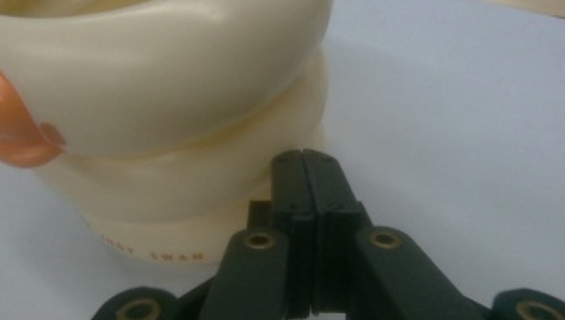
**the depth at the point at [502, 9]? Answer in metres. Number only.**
0.233

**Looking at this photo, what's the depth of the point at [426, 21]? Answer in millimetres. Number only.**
229

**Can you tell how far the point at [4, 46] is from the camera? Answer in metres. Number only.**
0.066

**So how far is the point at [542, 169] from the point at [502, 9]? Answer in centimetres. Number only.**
12.3

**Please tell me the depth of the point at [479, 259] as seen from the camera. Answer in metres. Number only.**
0.141

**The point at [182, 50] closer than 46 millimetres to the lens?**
No

